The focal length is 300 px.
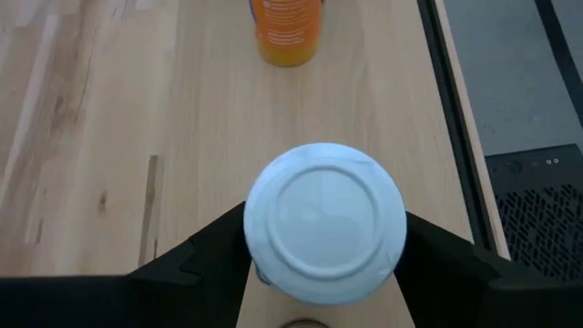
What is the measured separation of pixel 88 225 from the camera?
1.108 ft

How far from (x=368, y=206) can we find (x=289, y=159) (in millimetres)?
27

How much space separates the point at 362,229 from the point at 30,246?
1.352 ft

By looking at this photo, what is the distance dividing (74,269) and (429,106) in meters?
0.390

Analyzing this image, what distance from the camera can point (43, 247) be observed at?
331 millimetres

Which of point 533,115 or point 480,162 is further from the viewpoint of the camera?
point 533,115

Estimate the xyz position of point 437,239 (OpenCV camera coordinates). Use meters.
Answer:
(0.038, 0.019, 0.077)

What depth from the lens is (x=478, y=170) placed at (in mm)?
337

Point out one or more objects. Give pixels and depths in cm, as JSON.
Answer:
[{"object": "white-lidded jar", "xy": [325, 221], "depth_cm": 8.0}]

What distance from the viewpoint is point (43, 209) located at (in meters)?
0.345

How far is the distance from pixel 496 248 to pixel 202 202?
304 mm

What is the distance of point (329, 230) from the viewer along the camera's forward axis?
0.258 ft

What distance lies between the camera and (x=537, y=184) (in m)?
0.482

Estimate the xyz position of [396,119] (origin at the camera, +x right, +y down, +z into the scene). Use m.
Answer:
(0.073, -0.033, 0.207)

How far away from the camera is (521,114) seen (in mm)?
1165

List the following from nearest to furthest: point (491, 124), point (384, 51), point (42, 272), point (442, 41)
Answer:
point (384, 51), point (42, 272), point (442, 41), point (491, 124)

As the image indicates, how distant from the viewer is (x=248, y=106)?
213 mm

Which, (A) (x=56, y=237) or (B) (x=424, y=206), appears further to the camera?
(A) (x=56, y=237)
